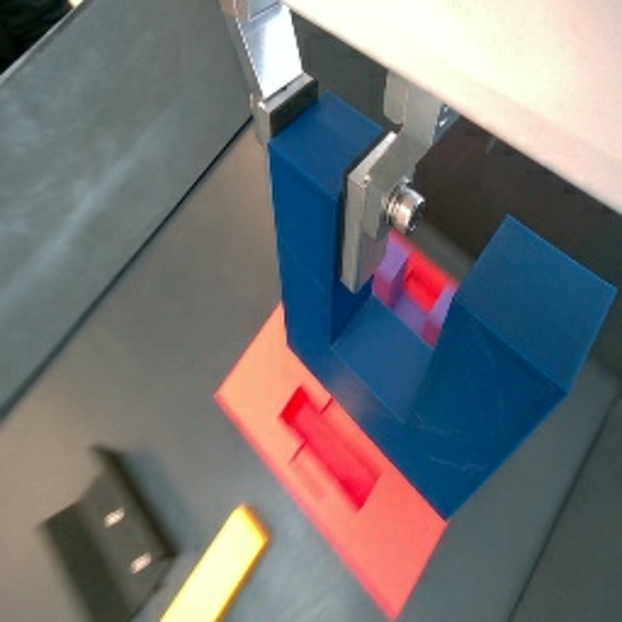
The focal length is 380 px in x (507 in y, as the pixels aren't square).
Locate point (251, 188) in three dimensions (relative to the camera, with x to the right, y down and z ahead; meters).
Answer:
(-0.075, -0.131, 0.539)

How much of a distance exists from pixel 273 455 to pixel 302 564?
0.313ft

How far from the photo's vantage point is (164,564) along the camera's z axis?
0.395m

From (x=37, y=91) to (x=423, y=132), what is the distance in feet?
1.772

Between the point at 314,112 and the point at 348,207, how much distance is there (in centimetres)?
3.2

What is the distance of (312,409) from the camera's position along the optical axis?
417 millimetres

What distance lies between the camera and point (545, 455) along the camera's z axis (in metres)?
0.391

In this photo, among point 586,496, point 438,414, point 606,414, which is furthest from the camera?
point 606,414

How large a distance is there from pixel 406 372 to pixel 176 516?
0.355 meters

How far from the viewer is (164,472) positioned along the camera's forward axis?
0.435 metres

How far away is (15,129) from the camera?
45.8 cm

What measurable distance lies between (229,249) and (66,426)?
0.862 ft

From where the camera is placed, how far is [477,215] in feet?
1.412

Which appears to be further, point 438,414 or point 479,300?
point 438,414

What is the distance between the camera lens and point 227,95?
1.821 ft

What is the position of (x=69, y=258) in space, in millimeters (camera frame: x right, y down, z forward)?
(-307, -51, 491)

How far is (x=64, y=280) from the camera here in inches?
19.33

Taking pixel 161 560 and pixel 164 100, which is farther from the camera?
pixel 164 100

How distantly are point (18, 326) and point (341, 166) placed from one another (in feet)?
1.703

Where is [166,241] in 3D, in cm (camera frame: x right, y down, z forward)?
(-19.3, -7.2, 53.0)

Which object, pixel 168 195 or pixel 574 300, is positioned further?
pixel 168 195

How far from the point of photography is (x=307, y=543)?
15.52 inches

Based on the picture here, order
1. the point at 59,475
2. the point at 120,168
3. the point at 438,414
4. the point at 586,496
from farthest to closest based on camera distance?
the point at 120,168
the point at 59,475
the point at 586,496
the point at 438,414
